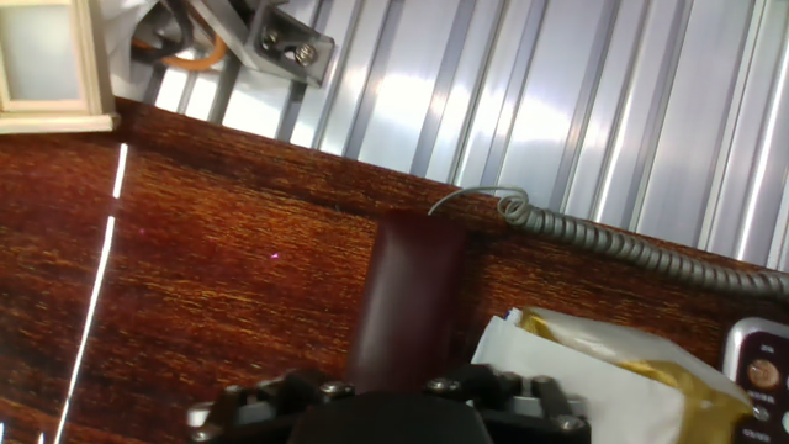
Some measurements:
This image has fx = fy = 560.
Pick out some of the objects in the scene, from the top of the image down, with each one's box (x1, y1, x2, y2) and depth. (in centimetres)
1. wooden frame: [0, 0, 117, 134], 29.0 cm
2. metal bracket: [190, 0, 335, 86], 29.6 cm
3. coiled gray cord: [429, 186, 789, 300], 29.9 cm
4. dark red case: [346, 211, 466, 393], 27.3 cm

